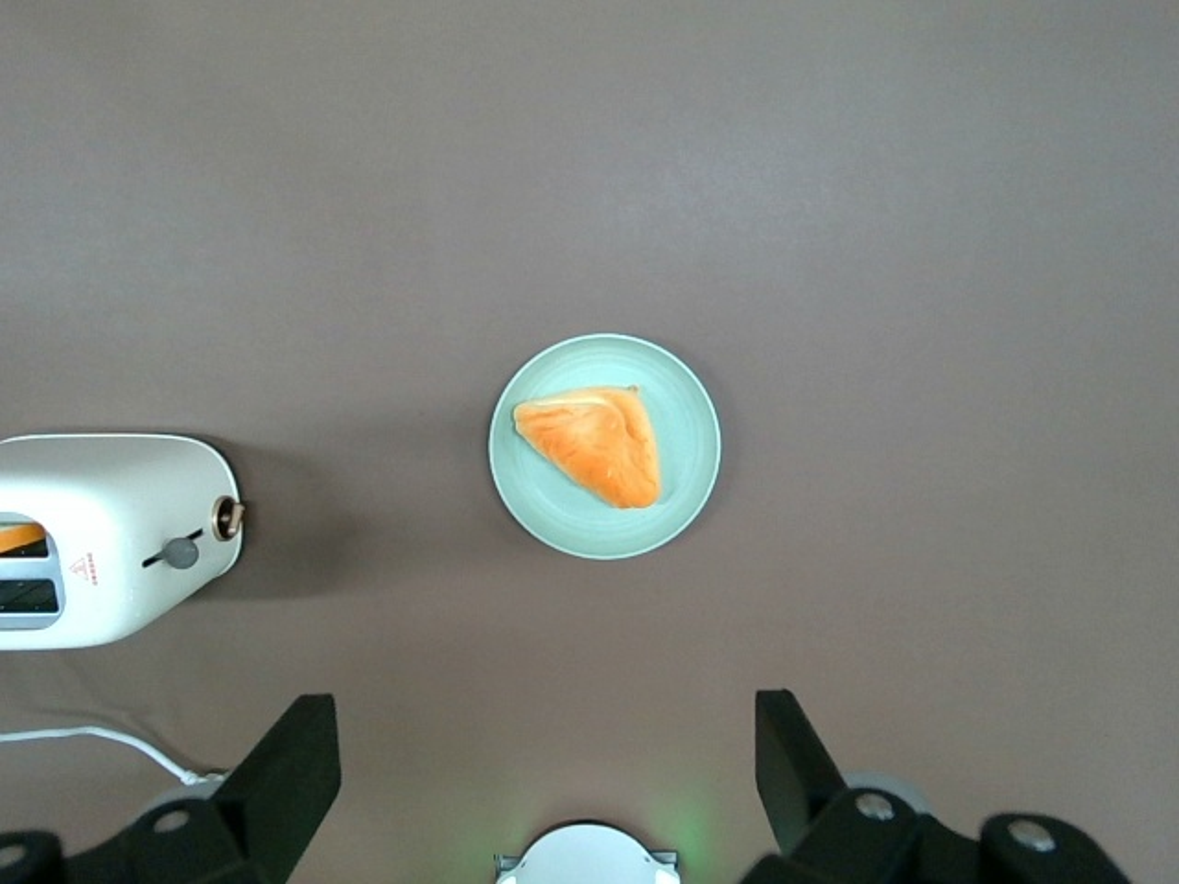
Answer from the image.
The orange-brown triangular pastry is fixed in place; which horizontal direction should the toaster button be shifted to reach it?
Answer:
Right.
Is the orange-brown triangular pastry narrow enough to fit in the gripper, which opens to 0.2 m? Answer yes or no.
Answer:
Yes.
